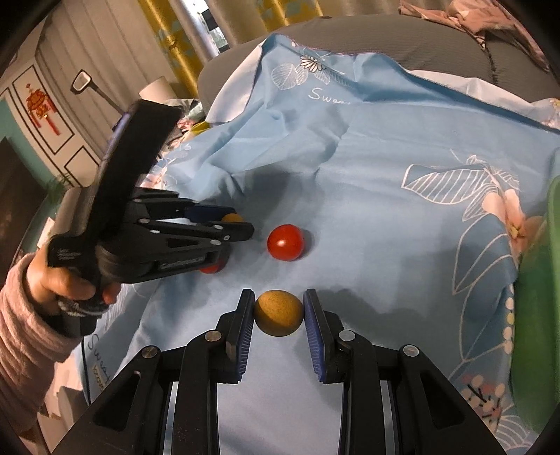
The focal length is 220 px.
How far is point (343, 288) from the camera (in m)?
0.156
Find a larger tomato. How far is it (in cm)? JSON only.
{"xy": [285, 242], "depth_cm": 17.4}
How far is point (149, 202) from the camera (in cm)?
16.6
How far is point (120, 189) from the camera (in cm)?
9.0
